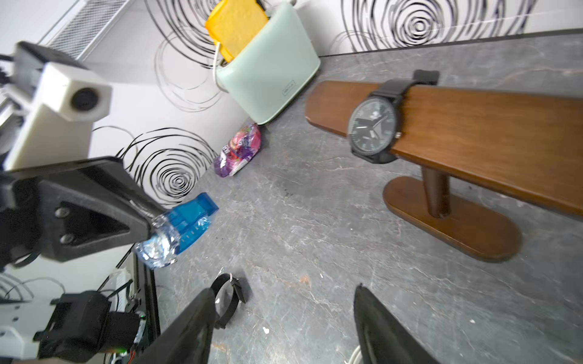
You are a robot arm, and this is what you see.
Q1. I need to line up with the black watch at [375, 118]. How far sideways?
a. left 6 centimetres
b. right 6 centimetres
A1. b.

Q2. The dark brown wooden stand at [502, 140]: how do the jaws need to move on all three axes to get there?
a. left 11 centimetres, up 6 centimetres and forward 4 centimetres
b. right 11 centimetres, down 6 centimetres and forward 4 centimetres
c. left 11 centimetres, down 6 centimetres and forward 4 centimetres
d. right 11 centimetres, up 6 centimetres and forward 4 centimetres
A2. d.

Q3. Which one, up or down in the camera frame, makes the tool point straight at the black watch?
a. down
b. up
A3. b.

Q4. How much more forward travel do the fingers need to be level with the black watch?
a. 16 centimetres
b. 9 centimetres
c. 50 centimetres
d. 28 centimetres
A4. b.

